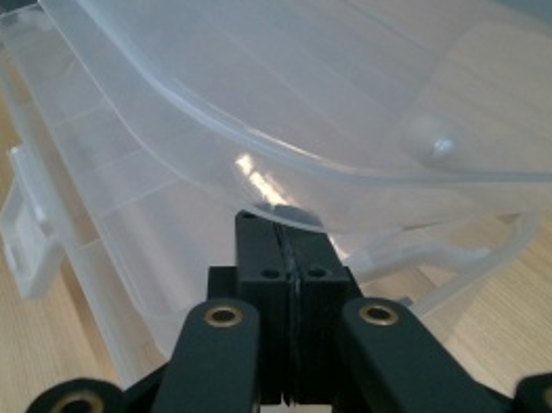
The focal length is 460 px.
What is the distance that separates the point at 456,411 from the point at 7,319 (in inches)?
11.90

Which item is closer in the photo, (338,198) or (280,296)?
(280,296)

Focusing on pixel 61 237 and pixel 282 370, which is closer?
pixel 282 370

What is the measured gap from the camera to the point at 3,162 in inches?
14.87

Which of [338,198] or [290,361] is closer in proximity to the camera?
[290,361]

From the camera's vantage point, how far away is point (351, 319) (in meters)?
0.07

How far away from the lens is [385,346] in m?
0.06

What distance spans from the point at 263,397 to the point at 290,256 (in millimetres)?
26

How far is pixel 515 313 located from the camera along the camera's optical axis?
0.28 metres

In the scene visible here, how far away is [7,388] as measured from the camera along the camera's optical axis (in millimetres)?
250

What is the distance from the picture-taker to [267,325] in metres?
0.08

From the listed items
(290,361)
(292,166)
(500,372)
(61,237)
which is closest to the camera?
(290,361)

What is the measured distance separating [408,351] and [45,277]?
0.21 metres

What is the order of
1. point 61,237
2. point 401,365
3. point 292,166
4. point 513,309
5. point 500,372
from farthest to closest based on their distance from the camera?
point 513,309 > point 500,372 > point 61,237 > point 292,166 > point 401,365

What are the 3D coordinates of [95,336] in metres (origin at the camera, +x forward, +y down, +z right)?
(0.271, 0.080, -0.111)

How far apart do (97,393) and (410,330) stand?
0.04 metres

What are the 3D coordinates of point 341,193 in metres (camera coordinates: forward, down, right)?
(0.116, -0.003, 0.016)

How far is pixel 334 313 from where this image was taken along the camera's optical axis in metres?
0.08

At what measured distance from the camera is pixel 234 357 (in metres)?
0.06

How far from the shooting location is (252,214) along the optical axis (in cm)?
11.9

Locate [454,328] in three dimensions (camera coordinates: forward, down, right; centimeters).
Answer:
(27.4, 7.1, 10.3)

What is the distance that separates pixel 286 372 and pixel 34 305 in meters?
0.26
